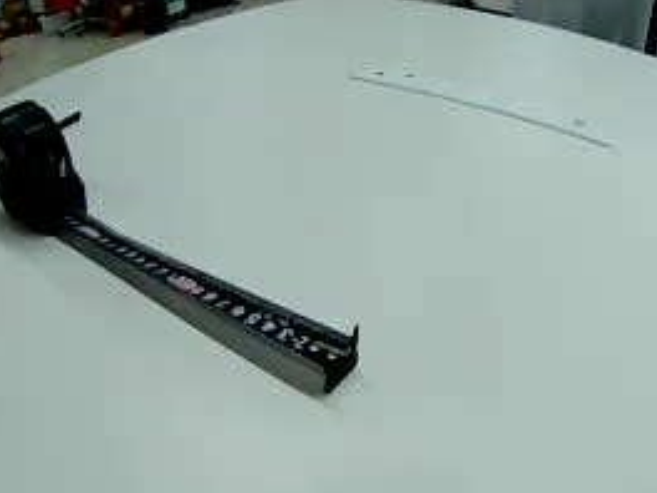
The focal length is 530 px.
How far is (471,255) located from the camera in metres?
0.310

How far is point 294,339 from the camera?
236 millimetres

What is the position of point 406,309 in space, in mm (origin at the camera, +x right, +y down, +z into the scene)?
(41, 33, 270)

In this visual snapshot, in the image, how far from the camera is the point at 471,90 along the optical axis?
565mm

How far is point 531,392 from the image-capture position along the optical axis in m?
0.224

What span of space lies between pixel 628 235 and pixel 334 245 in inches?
8.25

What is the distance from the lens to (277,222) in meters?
0.338

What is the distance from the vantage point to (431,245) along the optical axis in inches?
12.49

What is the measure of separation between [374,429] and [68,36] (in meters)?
5.380

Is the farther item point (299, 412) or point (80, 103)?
point (80, 103)

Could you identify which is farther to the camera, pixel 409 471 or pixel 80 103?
pixel 80 103

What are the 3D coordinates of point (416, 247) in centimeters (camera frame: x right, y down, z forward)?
(5.3, 0.0, 31.5)

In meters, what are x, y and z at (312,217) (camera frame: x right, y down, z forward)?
(-0.010, -0.019, 0.342)

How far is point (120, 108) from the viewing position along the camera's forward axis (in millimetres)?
539

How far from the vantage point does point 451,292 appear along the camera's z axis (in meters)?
0.282

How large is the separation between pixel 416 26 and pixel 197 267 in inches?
28.63

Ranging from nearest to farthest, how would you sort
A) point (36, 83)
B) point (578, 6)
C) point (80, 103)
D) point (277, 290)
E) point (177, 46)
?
point (277, 290) → point (80, 103) → point (36, 83) → point (177, 46) → point (578, 6)

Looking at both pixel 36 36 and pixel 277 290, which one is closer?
pixel 277 290

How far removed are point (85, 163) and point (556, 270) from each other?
0.384 metres

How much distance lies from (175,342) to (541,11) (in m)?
1.667

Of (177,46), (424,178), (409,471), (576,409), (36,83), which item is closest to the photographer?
(409,471)

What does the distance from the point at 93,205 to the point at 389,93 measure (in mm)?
331

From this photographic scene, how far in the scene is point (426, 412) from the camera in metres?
0.216
